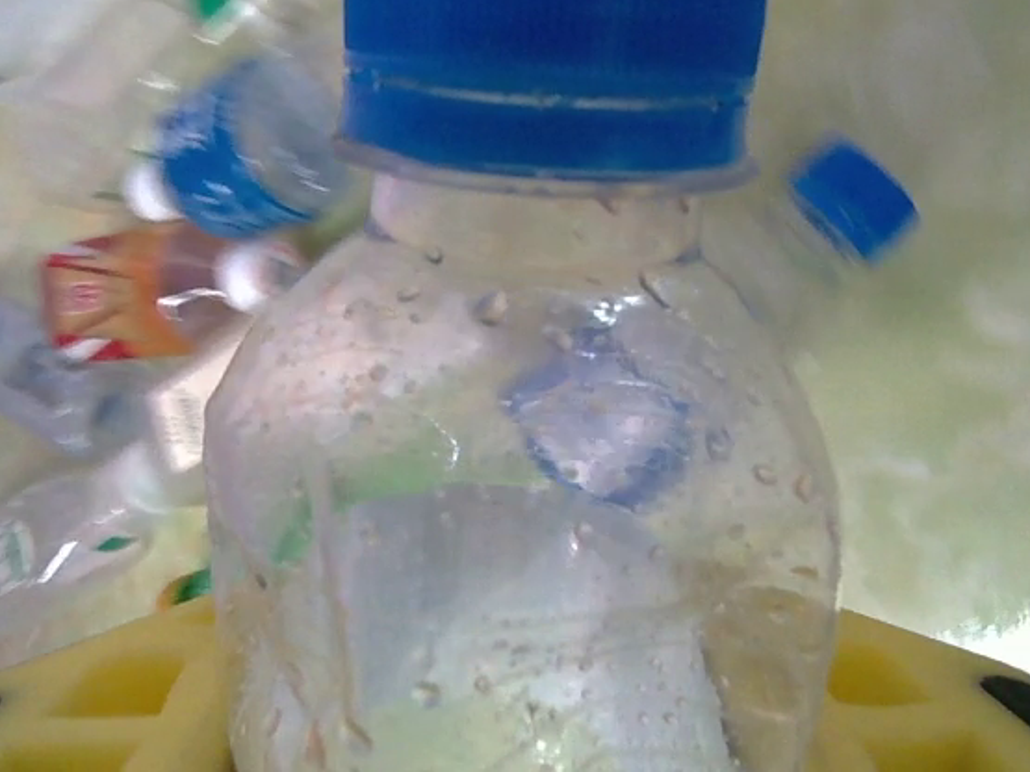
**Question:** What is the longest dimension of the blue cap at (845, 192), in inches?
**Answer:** 1

